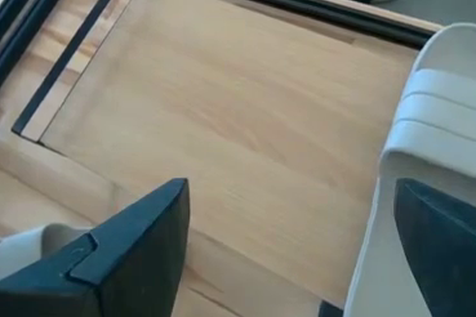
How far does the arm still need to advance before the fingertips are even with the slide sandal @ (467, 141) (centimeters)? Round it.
14 cm
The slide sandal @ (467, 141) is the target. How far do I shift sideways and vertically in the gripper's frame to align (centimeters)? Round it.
12 cm to the right and 4 cm down
